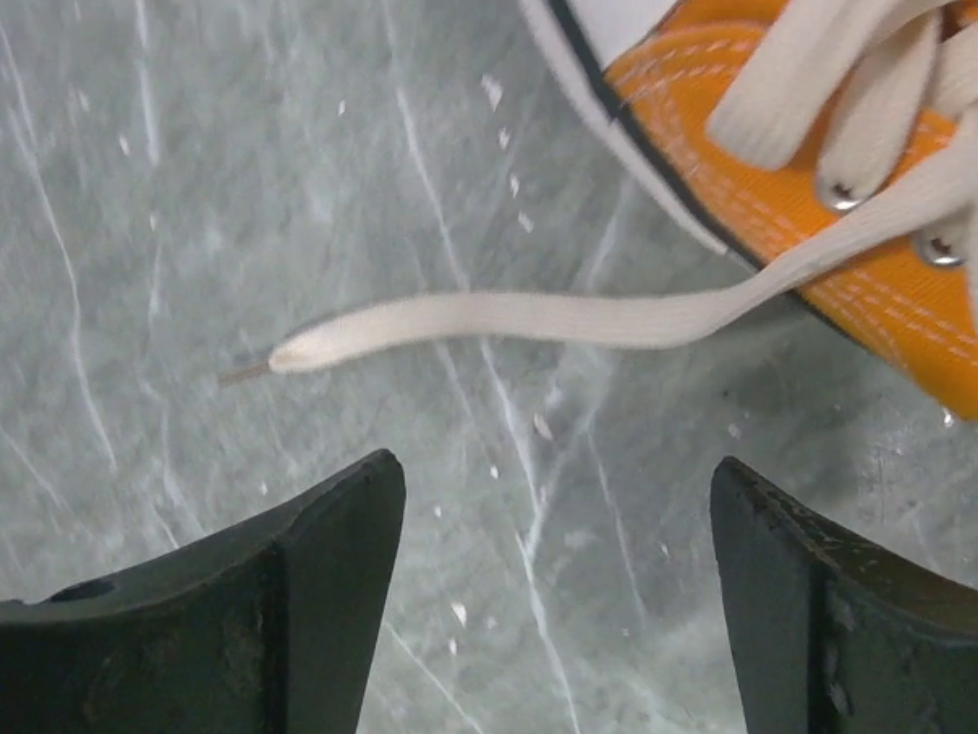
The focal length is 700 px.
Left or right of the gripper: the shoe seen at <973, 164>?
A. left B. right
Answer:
B. right
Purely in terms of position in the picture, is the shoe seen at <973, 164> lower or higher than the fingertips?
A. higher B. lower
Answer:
A. higher
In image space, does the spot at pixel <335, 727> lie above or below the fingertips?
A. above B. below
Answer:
B. below
